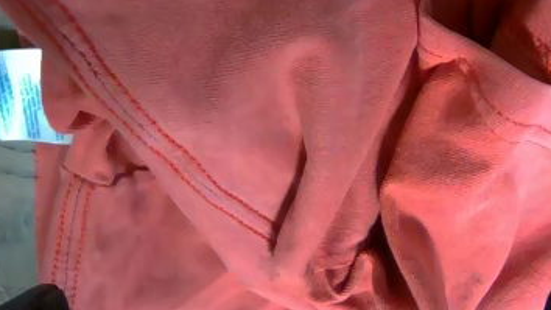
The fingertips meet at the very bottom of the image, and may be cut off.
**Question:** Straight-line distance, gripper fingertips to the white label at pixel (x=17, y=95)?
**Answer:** Distance is 4.4in.

